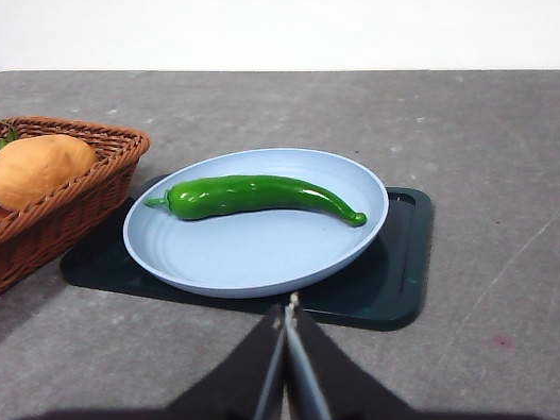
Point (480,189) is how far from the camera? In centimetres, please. 40.7 cm
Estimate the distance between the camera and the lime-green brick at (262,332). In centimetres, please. No lime-green brick in view
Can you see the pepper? Yep
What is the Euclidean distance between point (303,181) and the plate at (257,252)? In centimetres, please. 7.5 cm
